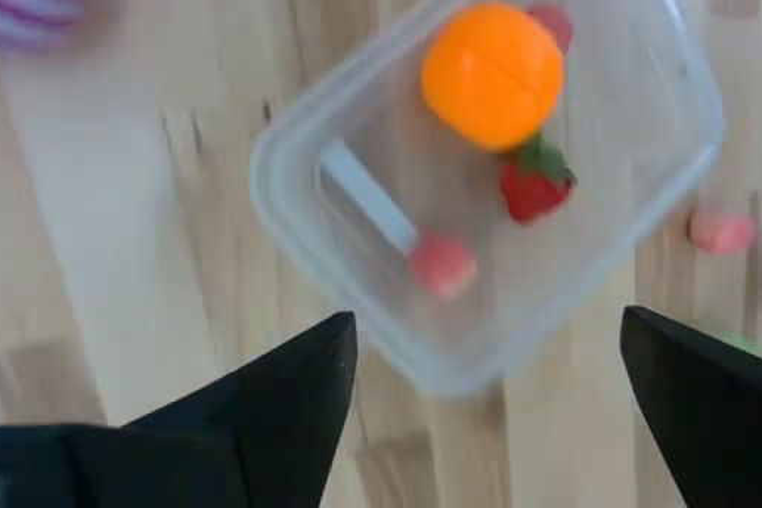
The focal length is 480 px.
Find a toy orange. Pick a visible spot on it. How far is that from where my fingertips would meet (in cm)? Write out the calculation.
Where the fingertips would meet: at (487, 331), depth ≈ 11.0 cm
Toy orange: at (492, 67), depth ≈ 16.6 cm
Ahead = object depth − fingertip depth = 16.6 − 11.0 = 5.6 cm
Right of the fingertips ≈ 0.7 cm
Down from the fingertips ≈ -8.2 cm
Total distance = √(ahead² + right² + down²) = √(5.6² + 0.7² + (-8.2)²) = 10.0 cm
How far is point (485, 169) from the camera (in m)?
0.223
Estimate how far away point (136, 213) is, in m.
0.176
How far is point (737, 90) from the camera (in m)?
0.272
